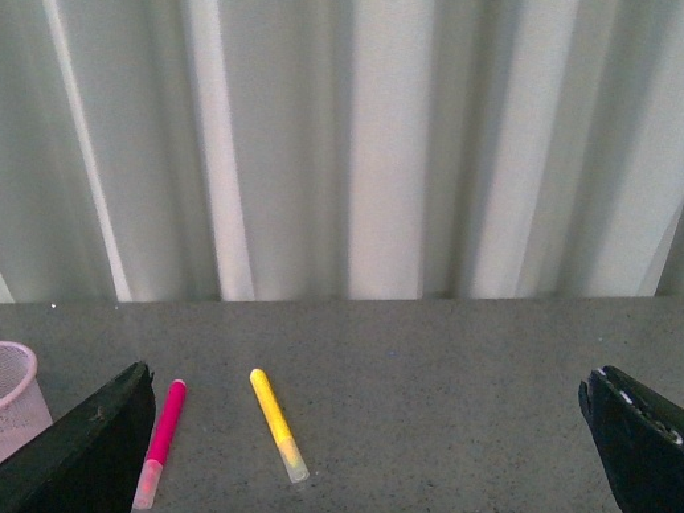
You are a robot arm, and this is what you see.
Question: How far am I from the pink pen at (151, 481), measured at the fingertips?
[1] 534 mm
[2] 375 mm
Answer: 2

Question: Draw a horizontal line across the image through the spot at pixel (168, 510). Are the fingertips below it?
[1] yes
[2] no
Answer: 2

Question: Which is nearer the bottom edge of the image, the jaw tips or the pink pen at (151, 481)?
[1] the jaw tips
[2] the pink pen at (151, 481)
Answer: 2

